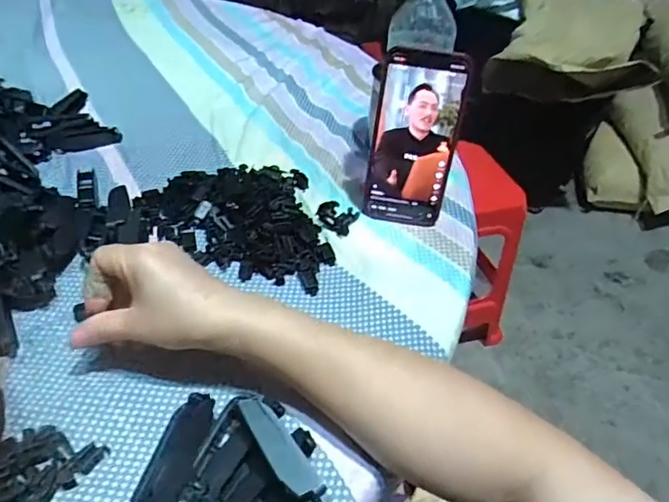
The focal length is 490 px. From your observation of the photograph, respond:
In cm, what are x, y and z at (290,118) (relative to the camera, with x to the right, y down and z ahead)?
(-5.6, -17.0, 62.7)

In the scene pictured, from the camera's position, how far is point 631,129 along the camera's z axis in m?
1.883

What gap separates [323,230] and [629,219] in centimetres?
186.0

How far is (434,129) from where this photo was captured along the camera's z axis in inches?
17.67

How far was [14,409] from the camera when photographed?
1.054 feet

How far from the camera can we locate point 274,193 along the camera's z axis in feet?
1.543

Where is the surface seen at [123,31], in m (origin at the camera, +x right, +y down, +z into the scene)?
(-0.352, -0.367, 0.816)

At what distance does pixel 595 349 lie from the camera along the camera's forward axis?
1.419 metres

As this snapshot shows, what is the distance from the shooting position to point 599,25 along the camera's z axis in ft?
4.536

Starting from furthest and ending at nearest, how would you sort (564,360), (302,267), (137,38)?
(564,360), (137,38), (302,267)

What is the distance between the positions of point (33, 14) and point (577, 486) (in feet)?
3.365

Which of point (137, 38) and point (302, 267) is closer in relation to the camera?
point (302, 267)

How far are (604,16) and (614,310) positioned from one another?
86.1cm

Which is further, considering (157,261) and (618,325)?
(618,325)

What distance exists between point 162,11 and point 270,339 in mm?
826

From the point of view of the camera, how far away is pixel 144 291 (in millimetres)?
309

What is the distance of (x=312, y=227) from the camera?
1.552 feet

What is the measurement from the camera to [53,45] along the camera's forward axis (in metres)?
0.761

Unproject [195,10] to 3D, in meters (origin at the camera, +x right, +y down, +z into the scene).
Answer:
(-0.262, -0.453, 0.923)

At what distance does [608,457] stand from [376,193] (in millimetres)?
1164

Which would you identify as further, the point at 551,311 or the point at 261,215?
the point at 551,311

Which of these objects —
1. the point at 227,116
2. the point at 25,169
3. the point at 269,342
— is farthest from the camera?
the point at 227,116

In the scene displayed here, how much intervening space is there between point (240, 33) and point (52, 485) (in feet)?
2.521
